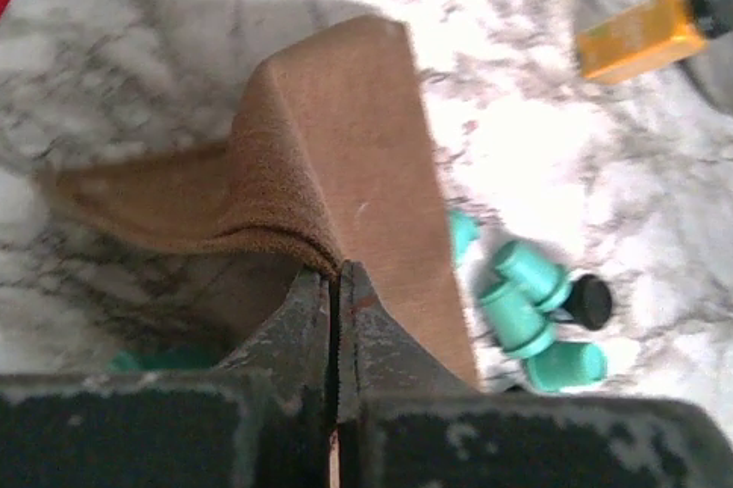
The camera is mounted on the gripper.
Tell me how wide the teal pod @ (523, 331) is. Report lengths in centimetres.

2.7 cm

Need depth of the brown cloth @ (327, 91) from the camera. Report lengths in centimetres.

Approximately 30.9 cm.

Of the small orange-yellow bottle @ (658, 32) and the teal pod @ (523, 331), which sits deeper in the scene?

The small orange-yellow bottle is deeper.

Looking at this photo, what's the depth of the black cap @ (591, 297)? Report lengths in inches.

Estimated at 14.6 in.

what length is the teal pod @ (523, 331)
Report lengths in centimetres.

Maybe 4.6 cm.

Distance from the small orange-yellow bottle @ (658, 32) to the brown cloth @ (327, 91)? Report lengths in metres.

Roughly 0.264 m.

